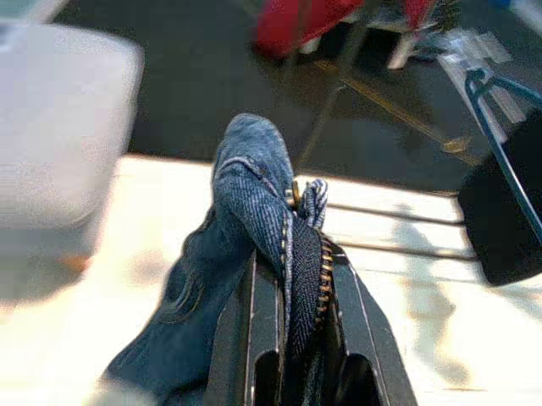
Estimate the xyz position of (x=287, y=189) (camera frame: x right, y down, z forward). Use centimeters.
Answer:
(0.4, -0.4, 10.5)

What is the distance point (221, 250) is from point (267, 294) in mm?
39

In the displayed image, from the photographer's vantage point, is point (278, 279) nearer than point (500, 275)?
Yes

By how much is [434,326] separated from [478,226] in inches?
11.17

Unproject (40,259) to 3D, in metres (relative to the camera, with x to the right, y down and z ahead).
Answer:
(-0.540, 0.131, 0.789)

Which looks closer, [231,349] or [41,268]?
[231,349]

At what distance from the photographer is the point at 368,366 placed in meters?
0.06

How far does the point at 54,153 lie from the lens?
53.8 centimetres

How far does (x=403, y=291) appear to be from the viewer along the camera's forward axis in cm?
93.5

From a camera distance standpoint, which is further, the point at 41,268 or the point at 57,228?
the point at 41,268

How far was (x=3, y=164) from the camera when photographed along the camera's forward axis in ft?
1.65

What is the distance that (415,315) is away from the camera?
89.9 cm

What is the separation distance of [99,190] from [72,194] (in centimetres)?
5.3

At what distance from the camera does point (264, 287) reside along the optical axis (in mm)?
75

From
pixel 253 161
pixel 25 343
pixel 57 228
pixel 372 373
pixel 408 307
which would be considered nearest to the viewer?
pixel 372 373

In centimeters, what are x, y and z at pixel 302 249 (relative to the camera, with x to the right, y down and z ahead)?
(0.6, 1.1, 8.0)

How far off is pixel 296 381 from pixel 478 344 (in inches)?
40.51

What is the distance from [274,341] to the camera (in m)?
0.07

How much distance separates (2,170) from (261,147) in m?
0.54

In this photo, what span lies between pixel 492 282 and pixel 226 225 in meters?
0.91

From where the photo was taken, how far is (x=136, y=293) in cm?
78.1

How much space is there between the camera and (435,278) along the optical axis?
1004mm

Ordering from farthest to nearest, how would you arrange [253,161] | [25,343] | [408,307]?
[408,307]
[25,343]
[253,161]
